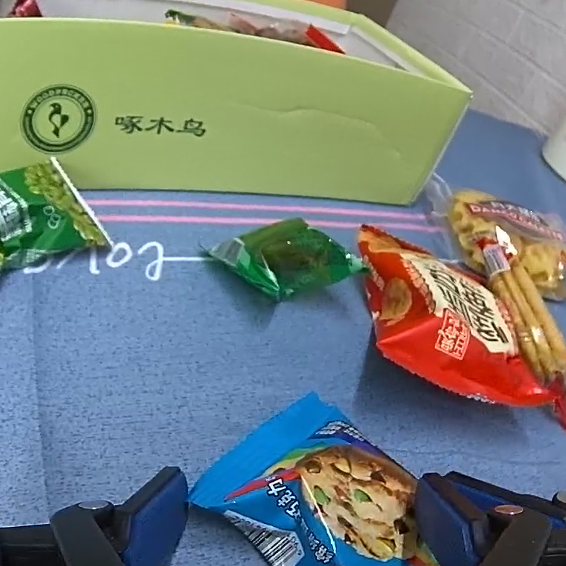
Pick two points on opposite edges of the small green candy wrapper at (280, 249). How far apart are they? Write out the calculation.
Real size ≈ 3.3 cm
Opposite edges: (273, 223), (295, 295)
Size in pixels = √((295 − 273)² + (295 − 223)²) = 75 px
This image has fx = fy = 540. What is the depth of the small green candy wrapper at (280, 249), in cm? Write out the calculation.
Distance = focal length × real size / size in pixels = 540 × 3.3 / 75 = 23.8 cm
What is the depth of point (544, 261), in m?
0.322
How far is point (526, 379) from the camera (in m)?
0.215
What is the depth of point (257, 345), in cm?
21.9
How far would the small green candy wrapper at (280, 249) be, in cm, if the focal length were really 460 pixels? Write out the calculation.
Distance = focal length × real size / size in pixels = 460 × 3.3 / 75 = 20.2 cm
